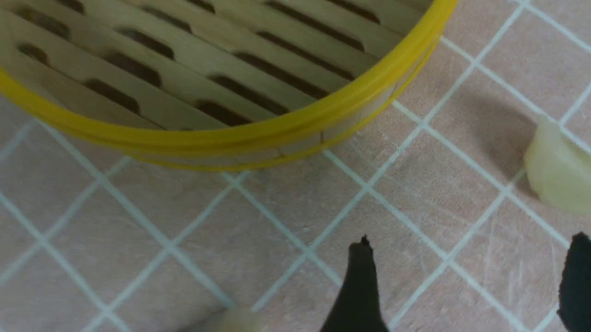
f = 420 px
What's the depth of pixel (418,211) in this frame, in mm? Roughly 218 millimeters.
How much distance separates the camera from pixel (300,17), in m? Roughly 0.218 meters.
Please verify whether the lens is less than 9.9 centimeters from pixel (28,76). No.
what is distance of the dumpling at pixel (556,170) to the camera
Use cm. Close to 21.8 centimeters.
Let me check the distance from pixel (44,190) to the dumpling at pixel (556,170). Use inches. That's roughly 10.7 inches.
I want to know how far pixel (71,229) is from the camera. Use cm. Around 22.5 centimeters.
